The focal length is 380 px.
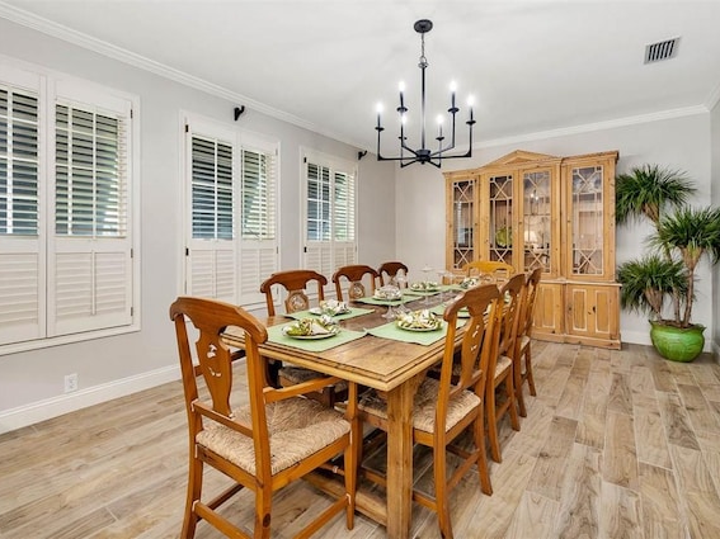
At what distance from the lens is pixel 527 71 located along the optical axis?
10.5 feet

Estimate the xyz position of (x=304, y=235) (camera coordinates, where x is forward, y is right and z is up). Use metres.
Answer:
(4.58, -0.66, 0.41)

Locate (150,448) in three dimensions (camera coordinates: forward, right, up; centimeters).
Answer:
(230, -124, -106)

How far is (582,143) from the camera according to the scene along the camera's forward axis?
4.64m

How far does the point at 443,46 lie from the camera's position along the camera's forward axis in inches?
111

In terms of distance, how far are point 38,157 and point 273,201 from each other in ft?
6.51

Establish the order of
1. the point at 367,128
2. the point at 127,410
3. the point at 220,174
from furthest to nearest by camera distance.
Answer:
the point at 367,128, the point at 220,174, the point at 127,410

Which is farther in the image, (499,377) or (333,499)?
(499,377)

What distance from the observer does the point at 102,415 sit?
274cm

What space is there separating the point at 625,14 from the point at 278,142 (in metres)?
3.23

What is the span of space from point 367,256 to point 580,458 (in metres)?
3.98

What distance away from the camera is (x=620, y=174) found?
14.4 ft

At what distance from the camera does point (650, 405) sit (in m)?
2.70

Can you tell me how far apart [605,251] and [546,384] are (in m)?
1.91

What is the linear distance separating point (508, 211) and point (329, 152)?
242cm

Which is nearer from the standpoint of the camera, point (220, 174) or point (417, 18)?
point (417, 18)

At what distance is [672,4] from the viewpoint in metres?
2.30

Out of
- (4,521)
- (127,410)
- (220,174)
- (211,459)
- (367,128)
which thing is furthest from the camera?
(367,128)

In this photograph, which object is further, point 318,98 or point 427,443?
point 318,98

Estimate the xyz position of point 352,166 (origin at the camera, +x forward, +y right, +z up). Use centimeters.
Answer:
(533, -10, 144)

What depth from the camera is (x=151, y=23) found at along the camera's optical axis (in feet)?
8.64

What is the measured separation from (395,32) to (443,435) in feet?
8.48

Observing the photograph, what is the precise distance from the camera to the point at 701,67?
309cm
